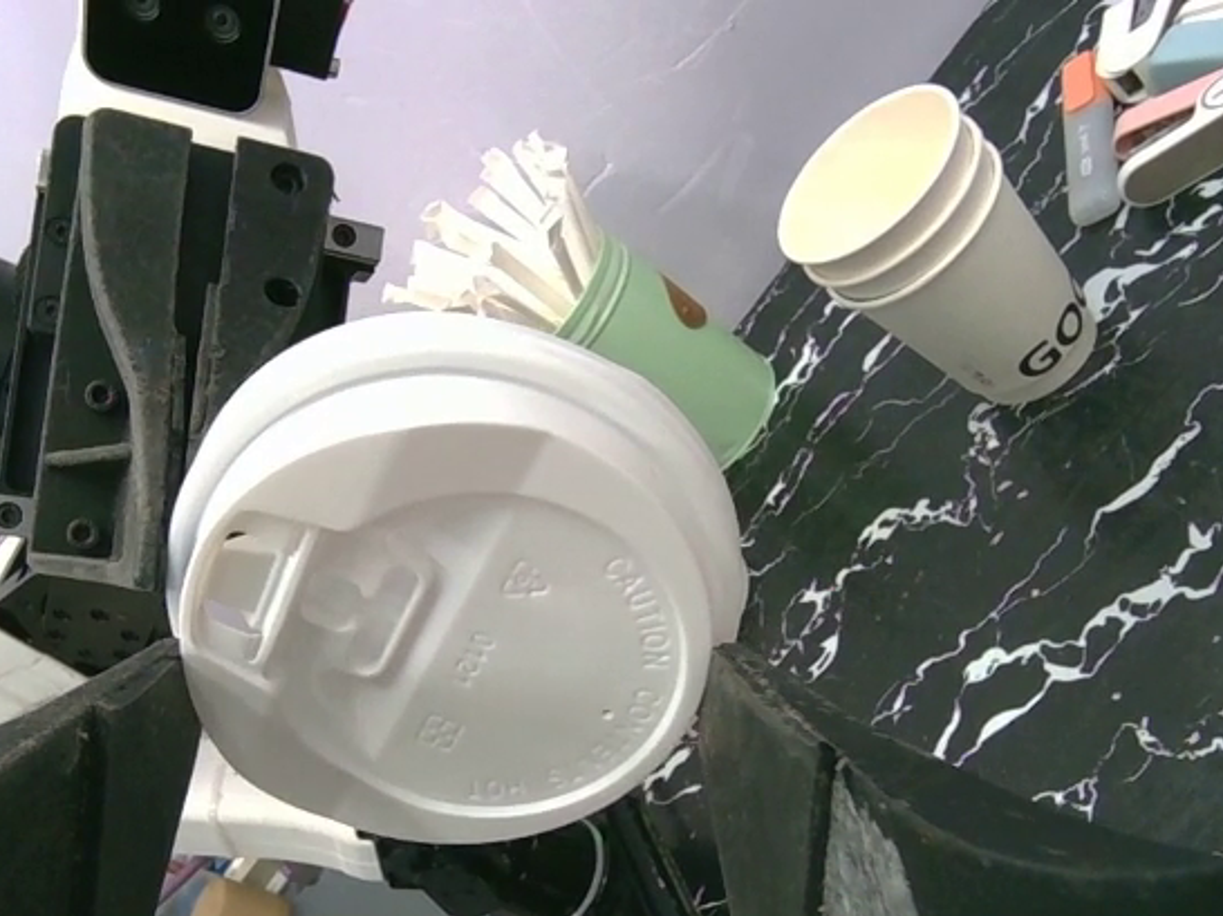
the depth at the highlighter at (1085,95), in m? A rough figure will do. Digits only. 0.51
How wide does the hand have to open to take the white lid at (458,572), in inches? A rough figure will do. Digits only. 3
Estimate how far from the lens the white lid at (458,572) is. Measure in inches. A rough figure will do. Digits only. 5
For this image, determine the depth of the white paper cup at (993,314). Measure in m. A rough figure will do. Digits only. 0.42
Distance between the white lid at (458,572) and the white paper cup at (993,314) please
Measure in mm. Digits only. 380
